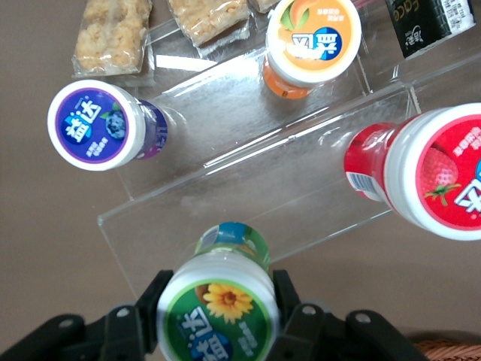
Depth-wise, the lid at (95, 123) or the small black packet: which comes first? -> the lid
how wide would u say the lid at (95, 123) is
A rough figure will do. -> ~2 inches
